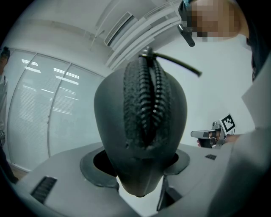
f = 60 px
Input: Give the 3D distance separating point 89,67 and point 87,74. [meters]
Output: roughly 0.203 m
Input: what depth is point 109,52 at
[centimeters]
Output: 158.9 cm from the camera.
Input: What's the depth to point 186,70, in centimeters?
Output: 61.8 cm, roughly.
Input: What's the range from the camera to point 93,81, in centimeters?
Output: That's 130.0 cm.
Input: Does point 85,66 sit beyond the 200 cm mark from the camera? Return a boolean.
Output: False
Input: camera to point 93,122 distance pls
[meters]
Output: The depth is 1.196 m.
